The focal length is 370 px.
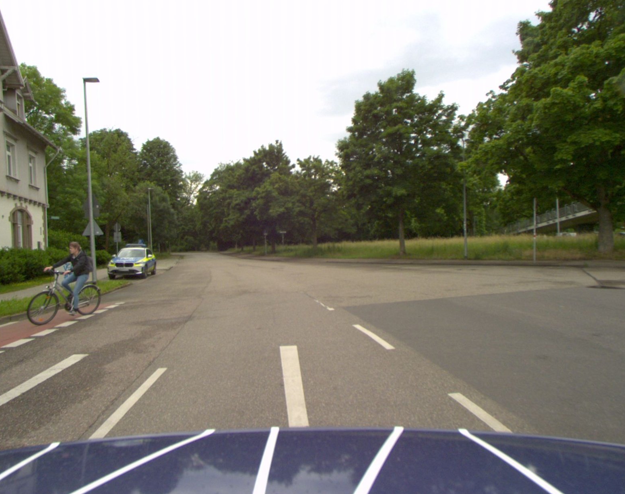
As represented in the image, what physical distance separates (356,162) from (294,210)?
352 inches

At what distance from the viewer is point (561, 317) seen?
7388 millimetres

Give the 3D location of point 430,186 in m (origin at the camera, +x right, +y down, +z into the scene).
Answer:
(7.23, -3.82, 23.99)

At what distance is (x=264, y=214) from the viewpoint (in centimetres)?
3437

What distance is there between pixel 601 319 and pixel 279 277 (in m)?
11.8

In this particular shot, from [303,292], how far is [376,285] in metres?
2.59

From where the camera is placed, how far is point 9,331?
729 centimetres

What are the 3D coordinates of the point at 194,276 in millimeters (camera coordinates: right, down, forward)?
(-6562, 1600, 19521)

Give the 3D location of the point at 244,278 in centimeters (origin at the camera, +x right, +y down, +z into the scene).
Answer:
(-328, 146, 1678)

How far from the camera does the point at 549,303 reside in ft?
28.9

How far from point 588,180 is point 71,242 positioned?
1314 inches

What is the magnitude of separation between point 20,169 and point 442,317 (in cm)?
2434

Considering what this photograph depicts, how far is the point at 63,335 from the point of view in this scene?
22.0ft

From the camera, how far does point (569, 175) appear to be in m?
17.9

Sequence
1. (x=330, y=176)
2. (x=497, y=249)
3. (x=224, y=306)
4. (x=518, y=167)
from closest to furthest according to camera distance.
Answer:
1. (x=224, y=306)
2. (x=518, y=167)
3. (x=497, y=249)
4. (x=330, y=176)

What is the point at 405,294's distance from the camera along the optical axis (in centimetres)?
1053

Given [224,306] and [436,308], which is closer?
[436,308]

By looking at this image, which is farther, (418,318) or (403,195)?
(403,195)

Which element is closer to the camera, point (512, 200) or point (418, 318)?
point (418, 318)

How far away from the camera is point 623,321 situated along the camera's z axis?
6941 mm

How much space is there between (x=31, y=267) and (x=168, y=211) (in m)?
36.2

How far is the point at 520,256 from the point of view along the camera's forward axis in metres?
21.8

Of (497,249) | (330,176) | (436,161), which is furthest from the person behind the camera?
(330,176)
